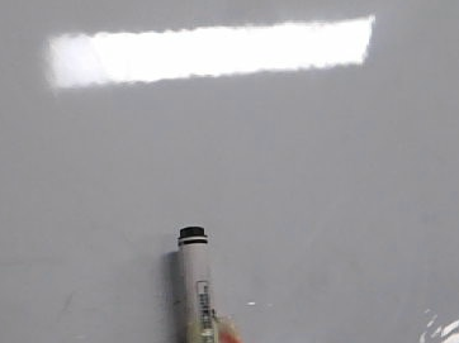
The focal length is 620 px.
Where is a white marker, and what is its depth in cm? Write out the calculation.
Pixel: (200, 322)
Edge pixels: (185, 331), (217, 328)
Span in pixels = √((217 − 185)² + (331 − 328)²) = 32 px
True span ≈ 1.5 cm
Distance from the camera = focal length × true span ÷ span in pixels = 620 × 1.5 ÷ 32 = 29.1 cm
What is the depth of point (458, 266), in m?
0.360
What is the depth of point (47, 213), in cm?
30.9
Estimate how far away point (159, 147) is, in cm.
32.9
